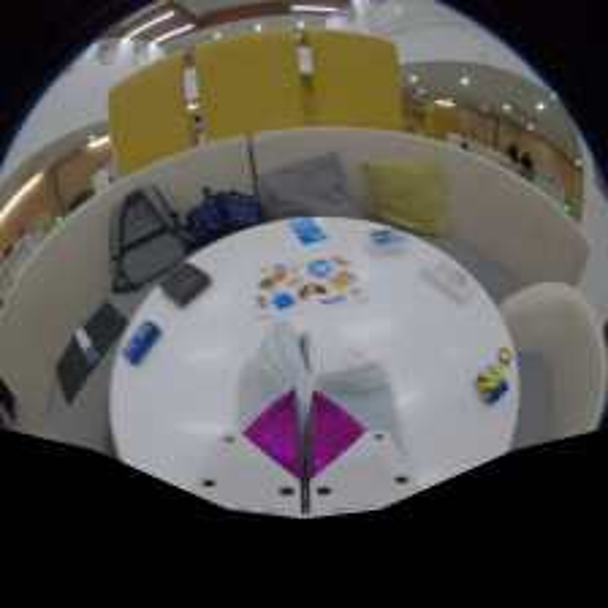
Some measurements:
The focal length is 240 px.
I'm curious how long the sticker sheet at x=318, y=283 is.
Around 0.206m.
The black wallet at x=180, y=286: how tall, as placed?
Around 0.025m.
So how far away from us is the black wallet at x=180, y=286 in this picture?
Around 0.476m.
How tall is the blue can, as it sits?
Around 0.023m.
